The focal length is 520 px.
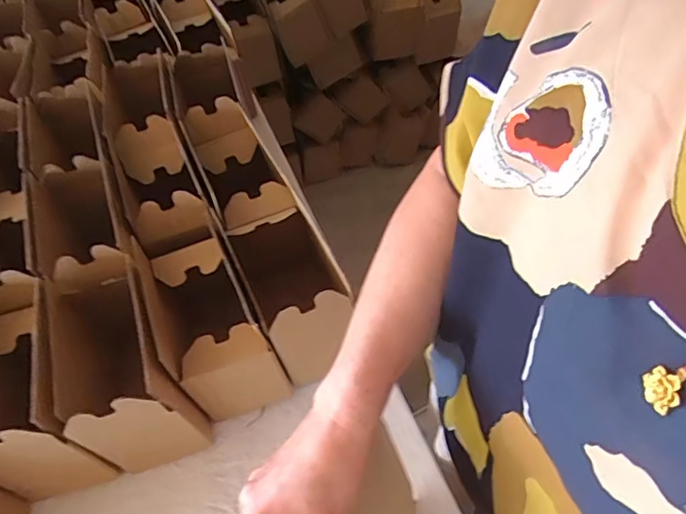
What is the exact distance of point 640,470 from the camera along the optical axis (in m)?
0.223

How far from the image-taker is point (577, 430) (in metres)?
0.258

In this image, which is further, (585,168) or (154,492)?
(154,492)

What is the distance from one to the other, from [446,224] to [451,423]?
0.159 m

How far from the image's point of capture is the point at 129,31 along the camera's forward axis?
3.428ft

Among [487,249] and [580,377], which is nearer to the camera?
[580,377]

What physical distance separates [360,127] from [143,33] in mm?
812

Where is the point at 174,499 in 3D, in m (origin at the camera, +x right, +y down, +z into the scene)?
(-0.203, 0.294, 0.635)

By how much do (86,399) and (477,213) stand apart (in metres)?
0.525

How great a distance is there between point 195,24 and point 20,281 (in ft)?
2.110

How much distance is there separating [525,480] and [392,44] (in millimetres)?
1368

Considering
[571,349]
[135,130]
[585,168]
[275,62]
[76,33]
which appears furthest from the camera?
[275,62]

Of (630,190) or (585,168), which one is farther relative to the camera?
(585,168)

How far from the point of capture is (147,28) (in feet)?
3.461

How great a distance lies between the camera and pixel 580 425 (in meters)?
0.253

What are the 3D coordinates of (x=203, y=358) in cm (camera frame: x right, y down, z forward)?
(-15.8, 11.5, 59.6)

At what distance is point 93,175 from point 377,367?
23.42 inches

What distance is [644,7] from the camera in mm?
194

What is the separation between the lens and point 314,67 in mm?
1540

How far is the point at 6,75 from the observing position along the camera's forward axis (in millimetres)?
1005

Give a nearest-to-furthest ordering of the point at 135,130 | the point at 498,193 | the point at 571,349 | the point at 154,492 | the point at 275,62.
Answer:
1. the point at 571,349
2. the point at 498,193
3. the point at 154,492
4. the point at 135,130
5. the point at 275,62

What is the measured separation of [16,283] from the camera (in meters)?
0.645

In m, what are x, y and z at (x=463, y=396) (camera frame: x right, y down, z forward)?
(0.092, 0.106, 0.400)
